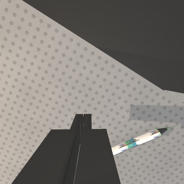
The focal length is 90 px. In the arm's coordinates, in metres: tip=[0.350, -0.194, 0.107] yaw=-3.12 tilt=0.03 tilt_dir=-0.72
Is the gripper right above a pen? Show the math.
Pen: at (138, 140)
Going straight down, the gripper lands at: (86, 110)
Offset right in the image ≈ 0.080 m
Offset up in the image ≈ -0.046 m
Image right, in the arm's axes = (cos(yaw), sin(yaw)) = (cos(-3.12), sin(-3.12)) = (-1.000, -0.022)
Image up, in the arm's axes = (-sin(yaw), cos(yaw)) = (0.022, -1.000)
Move = offset right × image right + offset up × image up = 0.080 × (-1.000, -0.022) + (-0.046) × (0.022, -1.000) = (-0.081, 0.044) m
Target = tip + move = (0.350, -0.194) + (-0.081, 0.044) = (0.269, -0.150) m
Distance to move = √((-0.081)² + 0.044²) = 0.092 m
Lined up (within 0.02 m)? 0.092 ≥ 0.02, so no
